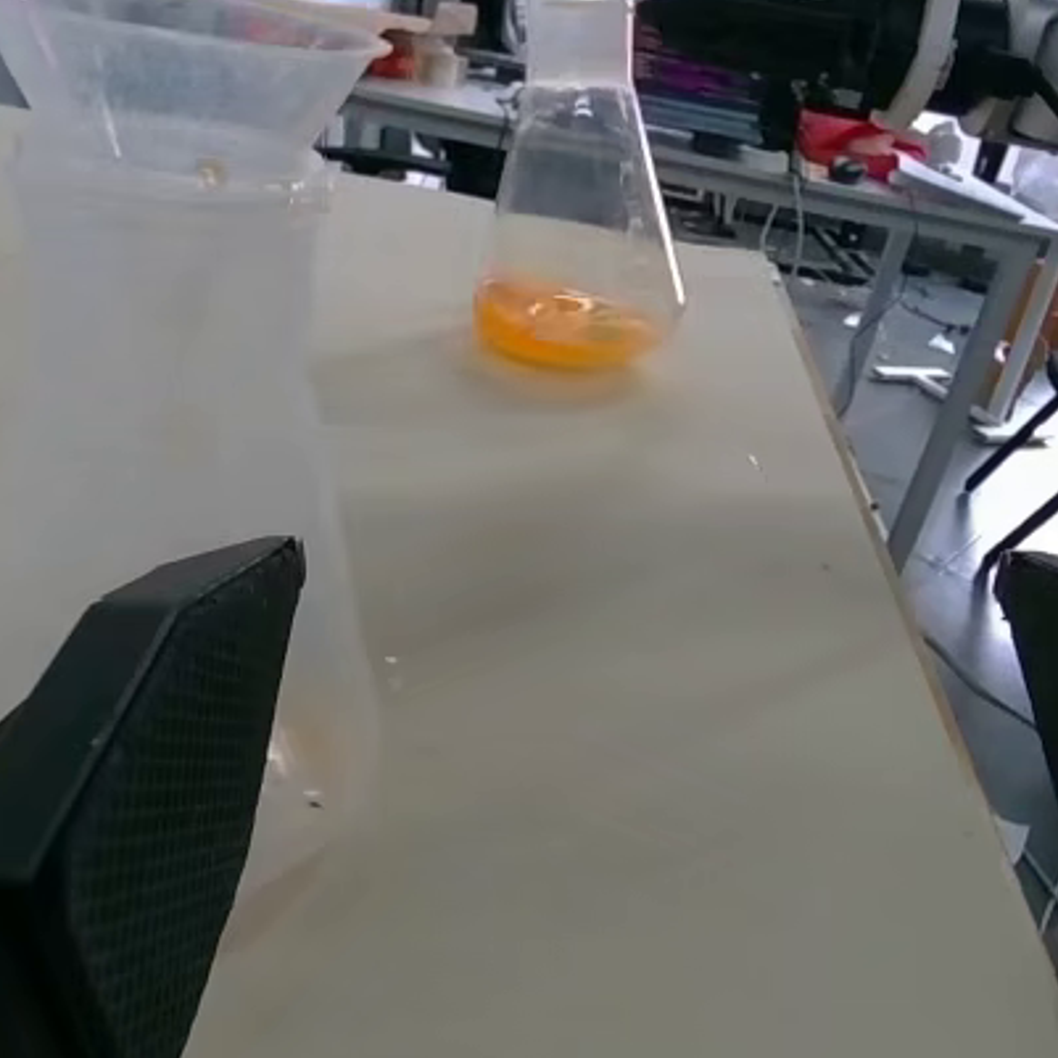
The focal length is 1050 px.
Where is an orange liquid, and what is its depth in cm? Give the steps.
Pixel: (534, 323)
Edges: (475, 312), (655, 342)
Span in the image = √((655 - 475)² + (342 - 312)²) = 182 px
True span ≈ 8.2 cm
Distance from the camera = focal length · true span / span in the image = 1050 · 8.2 / 182 = 47.3 cm
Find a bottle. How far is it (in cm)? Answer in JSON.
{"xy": [581, 286], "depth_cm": 45.1}
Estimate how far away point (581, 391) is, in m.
0.454
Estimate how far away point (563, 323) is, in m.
0.459
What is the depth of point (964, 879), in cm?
23.2
